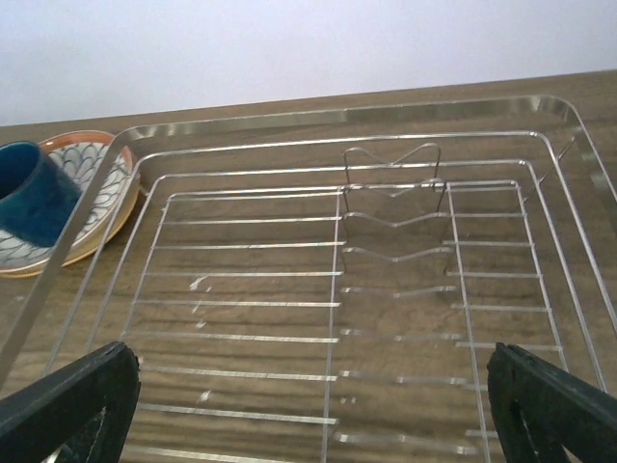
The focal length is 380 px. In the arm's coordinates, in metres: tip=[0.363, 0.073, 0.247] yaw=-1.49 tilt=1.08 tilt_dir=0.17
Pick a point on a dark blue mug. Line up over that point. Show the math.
Dark blue mug: pixel (40, 197)
Where the gripper would land: (362, 458)
Gap right in the image ≈ -0.300 m
Gap up in the image ≈ 0.215 m
Image right, in the arm's axes = (cos(yaw), sin(yaw)) = (cos(-1.49), sin(-1.49)) = (0.081, -0.997)
Image up, in the arm's axes = (-sin(yaw), cos(yaw)) = (0.997, 0.081)
Move = gap right × image right + gap up × image up = -0.300 × (0.081, -0.997) + 0.215 × (0.997, 0.081) = (0.190, 0.317) m
Goal = tip + move = (0.363, 0.073) + (0.190, 0.317) = (0.553, 0.390) m
Length of the move = √(0.190² + 0.317²) = 0.370 m
Lined up before moving (within 0.02 m)? 0.370 ≥ 0.02, so no
